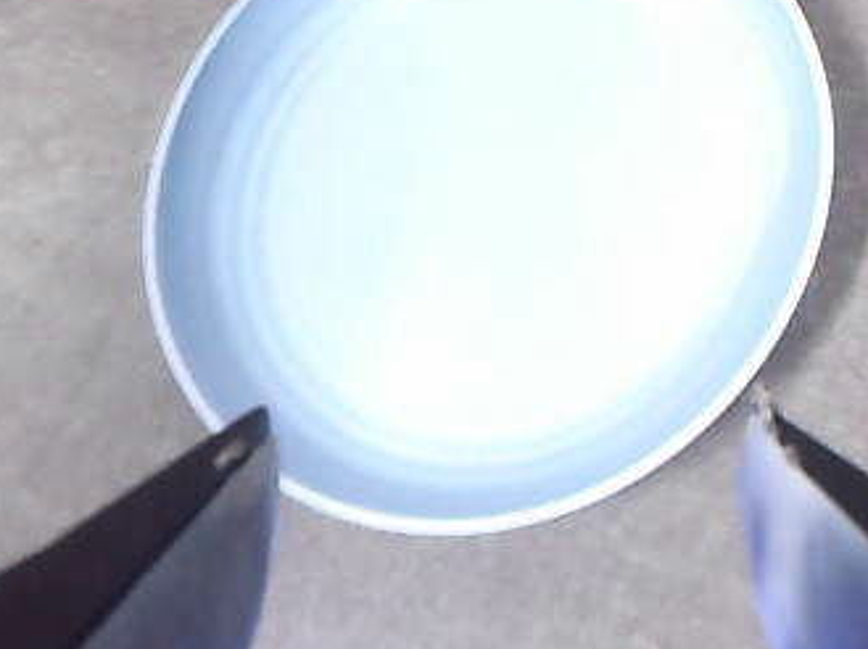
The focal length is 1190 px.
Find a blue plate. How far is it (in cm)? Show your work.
Position in the image: (492, 188)
Opposite edges: (166, 360), (810, 38)
Size in the image = √((810 - 166)² + (360 - 38)²) = 720 px
Real size ≈ 19.8 cm
Depth = focal length · real size / size in the image = 1190 · 19.8 / 720 = 32.7 cm
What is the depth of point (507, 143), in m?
0.355
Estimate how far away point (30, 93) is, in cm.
41.4
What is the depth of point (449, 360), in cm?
33.6
